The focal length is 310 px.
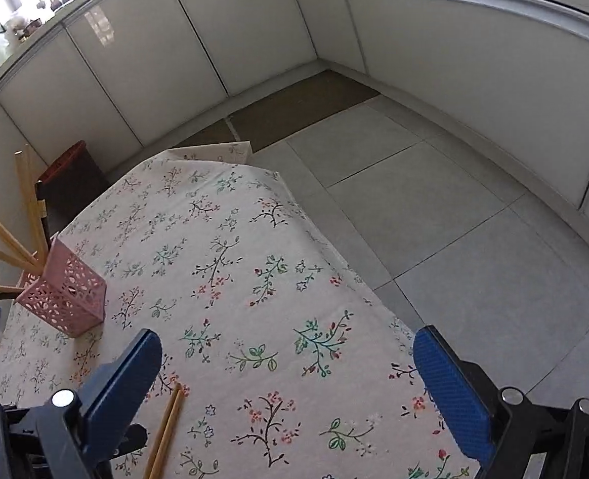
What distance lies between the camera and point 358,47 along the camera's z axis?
0.811 metres

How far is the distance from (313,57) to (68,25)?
3.228 feet

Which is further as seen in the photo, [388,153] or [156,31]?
[156,31]

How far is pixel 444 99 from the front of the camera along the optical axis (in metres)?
0.606

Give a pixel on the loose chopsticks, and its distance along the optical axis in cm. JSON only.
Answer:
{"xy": [159, 452], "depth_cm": 19.3}

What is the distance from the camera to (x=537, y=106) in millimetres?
358

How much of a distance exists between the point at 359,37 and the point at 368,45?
54mm

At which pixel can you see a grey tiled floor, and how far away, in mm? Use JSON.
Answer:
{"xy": [470, 213], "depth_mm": 550}

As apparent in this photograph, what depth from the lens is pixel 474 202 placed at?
0.562m

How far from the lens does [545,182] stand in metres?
0.427

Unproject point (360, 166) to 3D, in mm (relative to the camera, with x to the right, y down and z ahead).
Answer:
(161, -180, 742)

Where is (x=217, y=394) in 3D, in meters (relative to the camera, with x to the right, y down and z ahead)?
(-0.061, 0.122, 0.220)

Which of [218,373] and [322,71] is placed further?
[322,71]

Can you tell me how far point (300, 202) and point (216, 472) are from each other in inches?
24.27

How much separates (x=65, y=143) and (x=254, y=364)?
4.102 feet

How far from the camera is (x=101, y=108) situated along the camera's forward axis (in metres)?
0.949

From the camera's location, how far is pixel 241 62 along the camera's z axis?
3.465 ft

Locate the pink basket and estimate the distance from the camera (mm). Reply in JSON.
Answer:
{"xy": [62, 295], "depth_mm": 271}

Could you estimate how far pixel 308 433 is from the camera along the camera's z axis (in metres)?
0.181

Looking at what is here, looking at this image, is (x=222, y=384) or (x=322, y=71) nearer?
(x=222, y=384)
